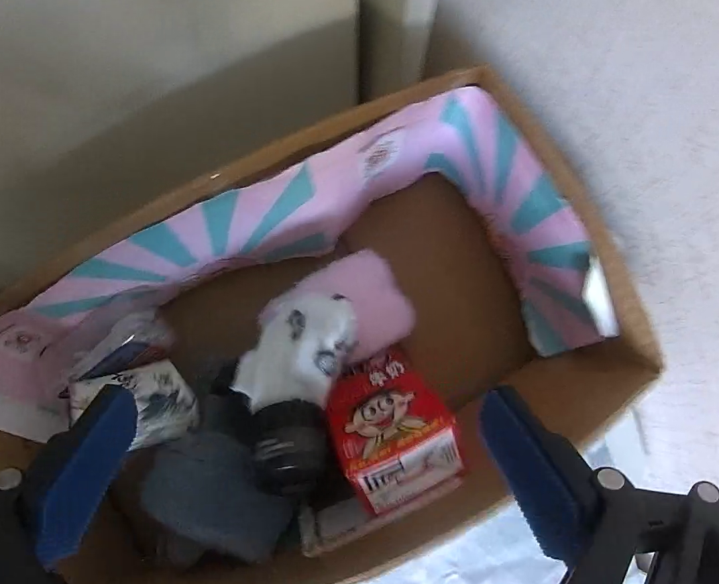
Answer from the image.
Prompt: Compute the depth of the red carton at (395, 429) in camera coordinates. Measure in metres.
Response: 0.163 metres

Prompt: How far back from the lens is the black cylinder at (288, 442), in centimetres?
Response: 15.2 centimetres

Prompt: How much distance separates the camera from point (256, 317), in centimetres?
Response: 22.7 centimetres

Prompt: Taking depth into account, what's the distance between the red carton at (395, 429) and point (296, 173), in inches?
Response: 4.7 inches

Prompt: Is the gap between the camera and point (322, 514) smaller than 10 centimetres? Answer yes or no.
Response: No

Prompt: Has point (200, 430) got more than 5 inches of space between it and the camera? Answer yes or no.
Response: Yes

